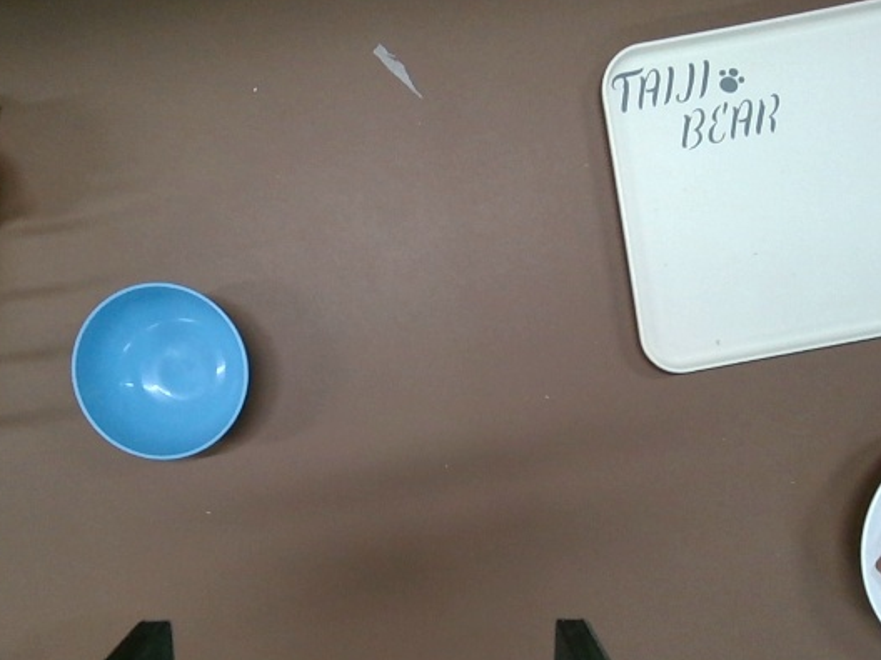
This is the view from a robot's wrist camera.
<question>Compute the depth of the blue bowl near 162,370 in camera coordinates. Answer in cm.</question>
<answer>Looks like 52.4 centimeters.</answer>
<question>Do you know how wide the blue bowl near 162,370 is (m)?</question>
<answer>I'd say 0.133 meters.</answer>
